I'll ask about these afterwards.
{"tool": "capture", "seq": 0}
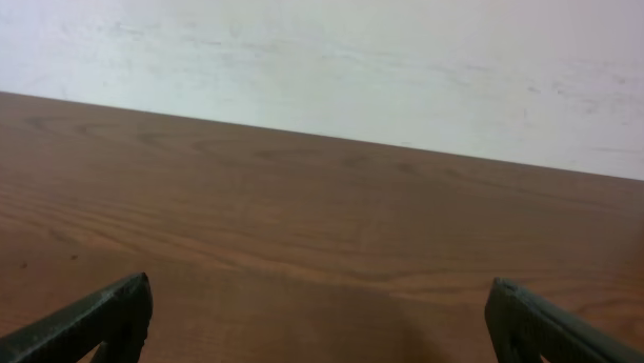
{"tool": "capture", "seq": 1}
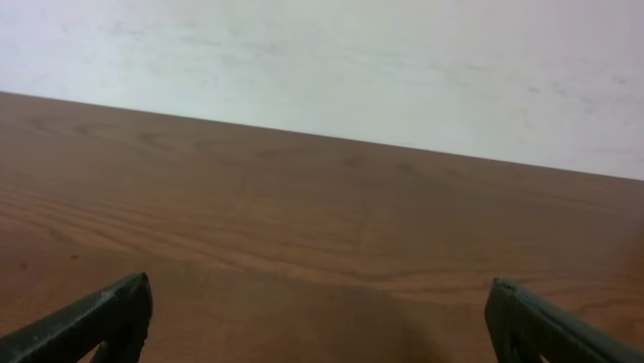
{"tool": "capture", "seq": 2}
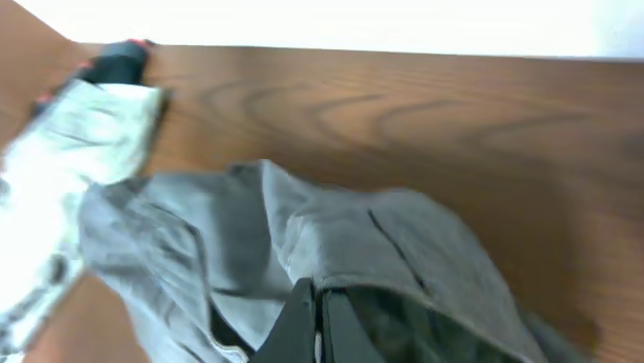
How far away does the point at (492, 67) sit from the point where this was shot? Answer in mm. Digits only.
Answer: 372
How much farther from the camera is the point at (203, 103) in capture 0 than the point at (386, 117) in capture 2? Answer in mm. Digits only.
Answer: 217
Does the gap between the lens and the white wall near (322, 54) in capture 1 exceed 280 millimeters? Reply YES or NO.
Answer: YES
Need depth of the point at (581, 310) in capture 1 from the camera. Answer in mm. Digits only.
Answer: 326
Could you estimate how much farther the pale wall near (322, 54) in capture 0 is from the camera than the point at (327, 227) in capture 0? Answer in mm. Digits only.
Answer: 155
